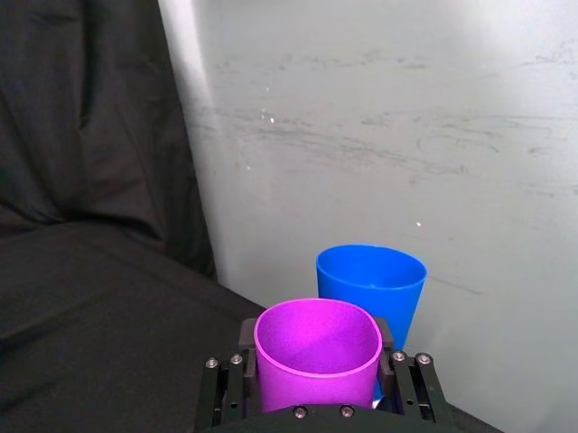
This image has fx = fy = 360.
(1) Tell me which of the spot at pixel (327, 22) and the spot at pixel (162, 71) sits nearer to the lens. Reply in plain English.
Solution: The spot at pixel (327, 22) is the nearer one.
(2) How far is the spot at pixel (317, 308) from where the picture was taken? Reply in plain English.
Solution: Estimated at 16.6 centimeters.
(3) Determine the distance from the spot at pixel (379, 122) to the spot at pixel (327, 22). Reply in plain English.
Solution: My estimate is 18.1 centimeters.
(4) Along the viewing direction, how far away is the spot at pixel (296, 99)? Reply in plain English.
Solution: The camera is 65.5 centimeters from the spot at pixel (296, 99).
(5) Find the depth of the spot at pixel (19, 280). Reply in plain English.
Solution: Looks like 53.5 centimeters.
